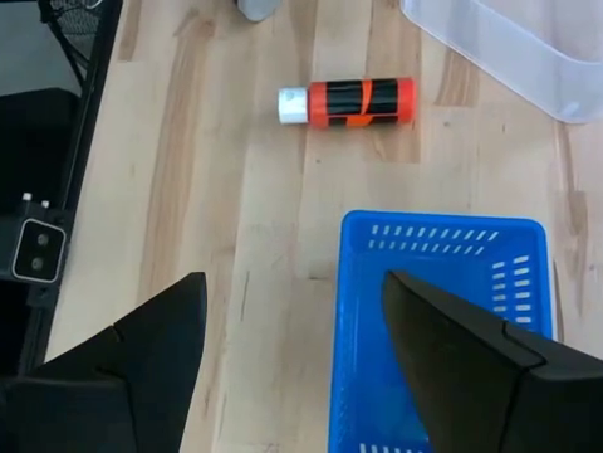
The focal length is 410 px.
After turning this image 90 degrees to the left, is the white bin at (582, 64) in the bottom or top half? top
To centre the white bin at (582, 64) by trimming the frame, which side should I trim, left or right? left
